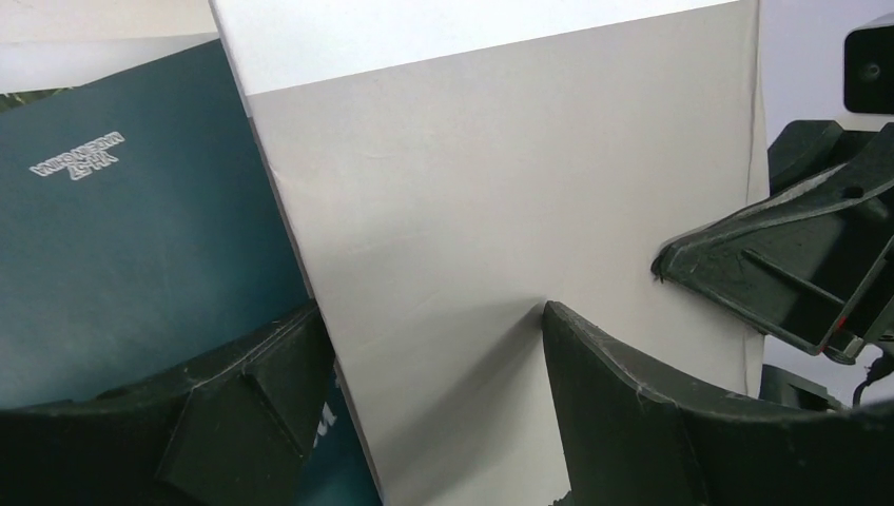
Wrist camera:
Prompt: If you sort the thick white book seen at (504, 137) and the teal book seen at (150, 269) by x ascending, which is at index 0, the thick white book seen at (504, 137) or the teal book seen at (150, 269)?
Response: the teal book

Prompt: Should a hand pushing the teal book seen at (150, 269) toward the gripper rest on its left side, camera's view?
Response: yes

